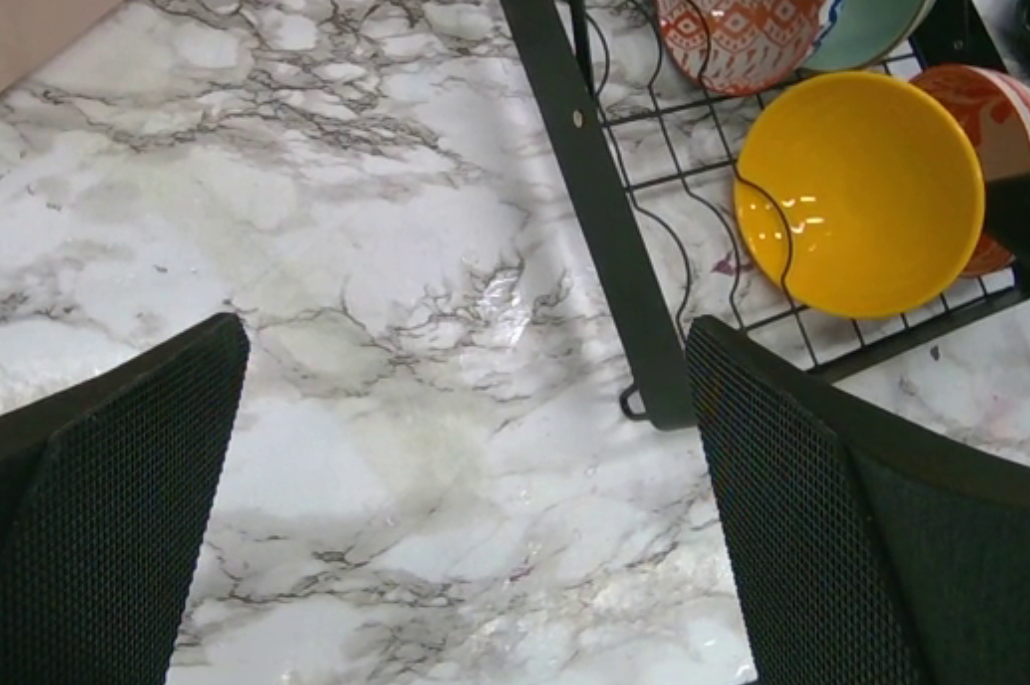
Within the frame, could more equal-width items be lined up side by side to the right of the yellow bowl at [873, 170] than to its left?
no
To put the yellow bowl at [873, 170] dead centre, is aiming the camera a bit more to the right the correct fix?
yes
